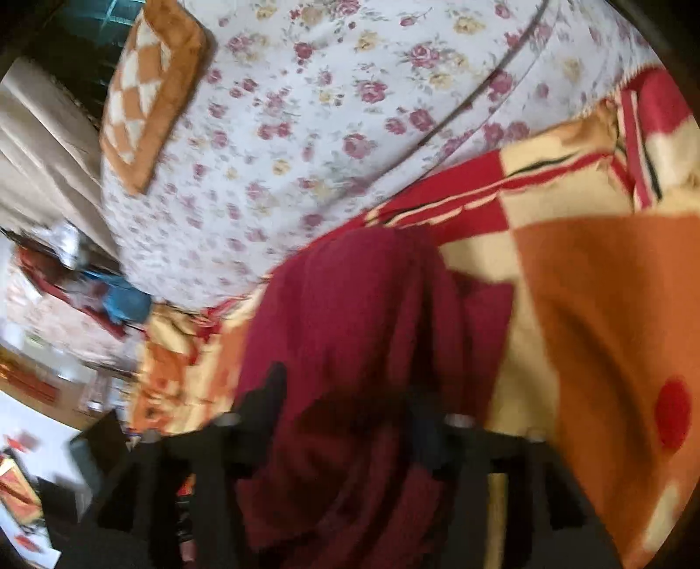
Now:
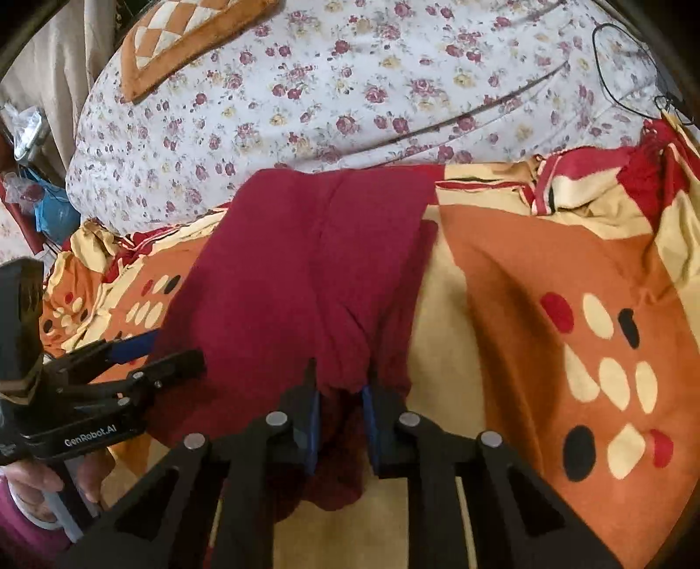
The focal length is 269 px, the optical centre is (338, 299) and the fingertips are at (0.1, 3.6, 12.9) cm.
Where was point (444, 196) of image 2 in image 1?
[514, 208]
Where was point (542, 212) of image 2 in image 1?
[647, 202]
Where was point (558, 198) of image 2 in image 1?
[662, 173]
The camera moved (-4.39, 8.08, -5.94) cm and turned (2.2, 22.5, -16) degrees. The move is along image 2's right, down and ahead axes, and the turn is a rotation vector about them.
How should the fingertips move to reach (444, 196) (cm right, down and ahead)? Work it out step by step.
In image 1: (514, 208)
Lens distortion: too large to triangulate
Depth ≈ 26.0 cm
Right of the camera ≈ 11.6 cm
Down from the camera ≈ -11.2 cm
Offset = (right, down, depth) - fingertips = (11.6, -11.2, 26.0) - (0.1, 3.6, 12.9) = (11.5, -14.8, 13.1) cm
Between the fingers? no
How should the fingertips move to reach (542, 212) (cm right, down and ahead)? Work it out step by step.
In image 1: (647, 202)
Lens distortion: too large to triangulate
Depth ≈ 19.6 cm
Right of the camera ≈ 20.0 cm
Down from the camera ≈ -8.5 cm
Offset = (right, down, depth) - fingertips = (20.0, -8.5, 19.6) - (0.1, 3.6, 12.9) = (19.9, -12.1, 6.7) cm
Between the fingers? no
